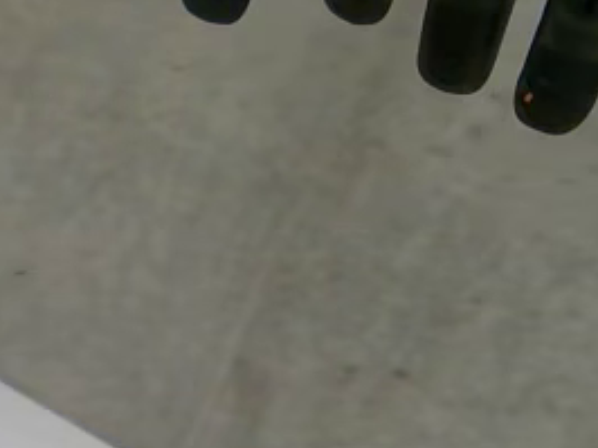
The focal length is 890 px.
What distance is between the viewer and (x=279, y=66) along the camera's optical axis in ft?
2.386

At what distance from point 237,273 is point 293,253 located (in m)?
0.050

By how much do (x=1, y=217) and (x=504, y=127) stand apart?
1.443ft

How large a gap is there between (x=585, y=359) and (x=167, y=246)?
13.23 inches

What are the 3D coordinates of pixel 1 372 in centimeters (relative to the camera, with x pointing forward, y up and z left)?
(78.1, -13.5, 27.3)

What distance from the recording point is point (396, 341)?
27.03 inches

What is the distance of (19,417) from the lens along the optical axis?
0.715 m

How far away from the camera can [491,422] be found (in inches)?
26.12

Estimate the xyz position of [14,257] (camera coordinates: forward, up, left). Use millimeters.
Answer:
(788, -30, 259)

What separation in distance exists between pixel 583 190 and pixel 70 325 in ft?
1.406

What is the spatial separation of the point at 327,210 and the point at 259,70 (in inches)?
4.97

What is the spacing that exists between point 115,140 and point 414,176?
0.843 ft

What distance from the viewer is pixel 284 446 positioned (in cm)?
70.5

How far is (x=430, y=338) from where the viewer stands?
0.680m

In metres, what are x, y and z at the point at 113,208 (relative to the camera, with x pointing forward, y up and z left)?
(0.762, 0.014, 0.161)

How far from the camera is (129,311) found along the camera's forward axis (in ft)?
2.465

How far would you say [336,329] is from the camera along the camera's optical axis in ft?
2.297

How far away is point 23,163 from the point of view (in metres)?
0.790
